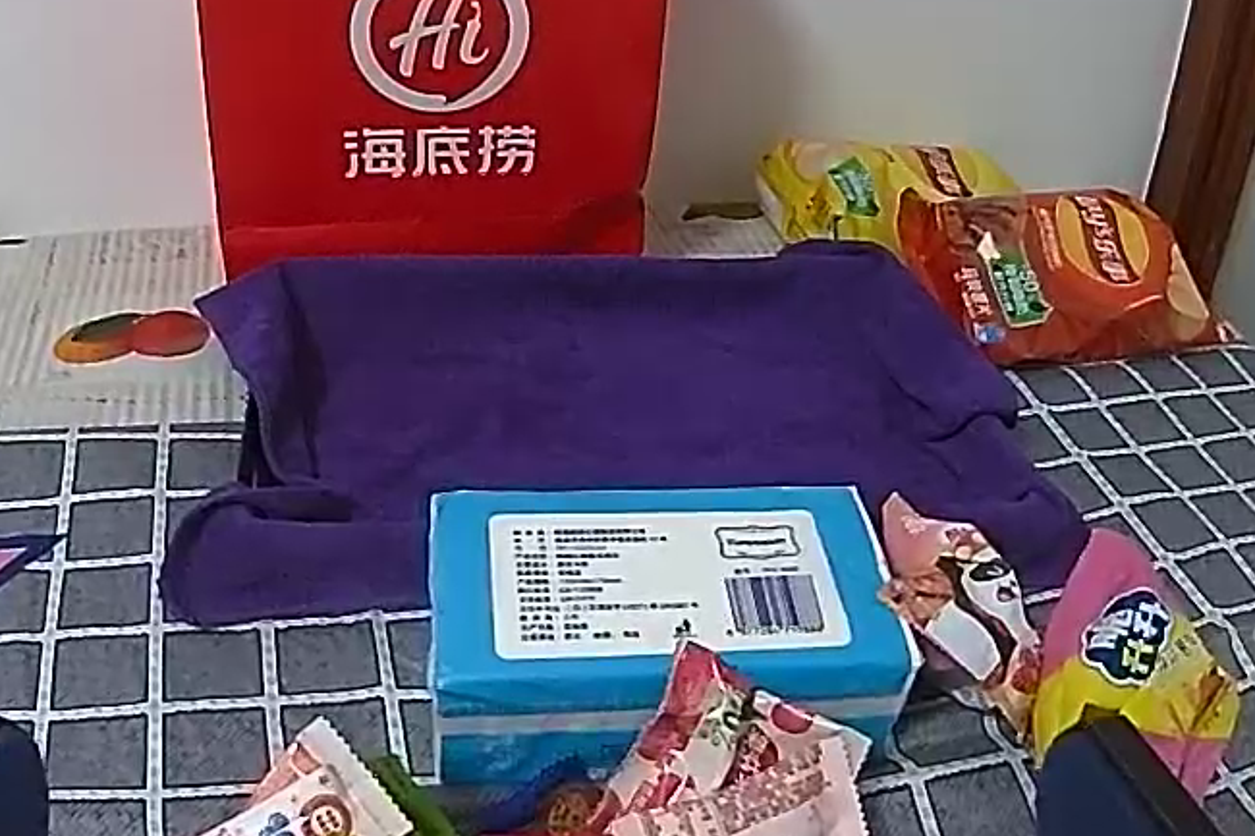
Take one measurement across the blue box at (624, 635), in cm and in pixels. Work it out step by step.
True span ≈ 15.5 cm
Edges: (430, 639), (907, 631)
Span in the image = √((907 − 430)² + (639 − 631)²) = 477 px
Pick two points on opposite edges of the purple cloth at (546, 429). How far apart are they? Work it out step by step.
True span ≈ 34.0 cm
Edges: (246, 442), (1015, 411)
Span in the image = √((1015 − 246)² + (442 − 411)²) = 770 px
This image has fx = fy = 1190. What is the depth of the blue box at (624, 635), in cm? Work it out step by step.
Depth = focal length × true span / span in the image = 1190 × 15.5 / 477 = 38.7 cm
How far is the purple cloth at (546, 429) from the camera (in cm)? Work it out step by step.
Depth = focal length × true span / span in the image = 1190 × 34.0 / 770 = 52.5 cm
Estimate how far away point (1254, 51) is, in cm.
73.7
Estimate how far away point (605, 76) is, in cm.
57.2
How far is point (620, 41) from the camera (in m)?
0.562
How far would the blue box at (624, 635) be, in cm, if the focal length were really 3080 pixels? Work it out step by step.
Depth = focal length × true span / span in the image = 3080 × 15.5 / 477 = 100.1 cm
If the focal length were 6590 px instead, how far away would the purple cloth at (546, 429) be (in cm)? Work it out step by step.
Depth = focal length × true span / span in the image = 6590 × 34.0 / 770 = 291.0 cm
